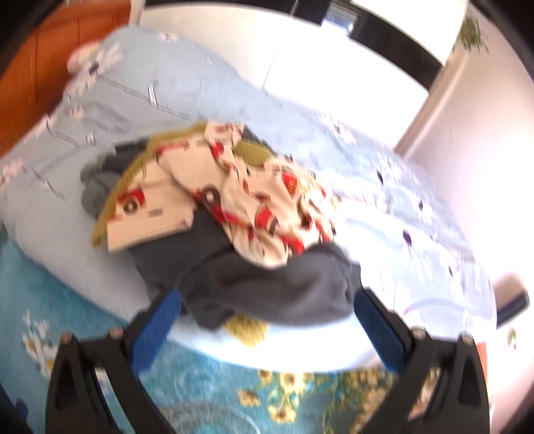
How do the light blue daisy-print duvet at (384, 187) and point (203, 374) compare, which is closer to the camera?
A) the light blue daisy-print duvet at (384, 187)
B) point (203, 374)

B)

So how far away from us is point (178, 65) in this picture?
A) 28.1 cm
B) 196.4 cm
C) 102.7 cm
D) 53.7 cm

D)

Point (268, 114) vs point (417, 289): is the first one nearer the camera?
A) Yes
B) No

B)

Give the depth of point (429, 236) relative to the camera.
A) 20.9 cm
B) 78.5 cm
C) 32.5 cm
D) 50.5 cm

D)

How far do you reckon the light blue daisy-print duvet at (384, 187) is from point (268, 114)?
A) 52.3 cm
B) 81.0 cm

A)

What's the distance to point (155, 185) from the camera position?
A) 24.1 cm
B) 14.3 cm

A)

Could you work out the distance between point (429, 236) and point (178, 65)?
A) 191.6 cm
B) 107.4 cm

B)

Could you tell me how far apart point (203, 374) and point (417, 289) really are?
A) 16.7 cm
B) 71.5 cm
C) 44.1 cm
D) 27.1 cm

C)

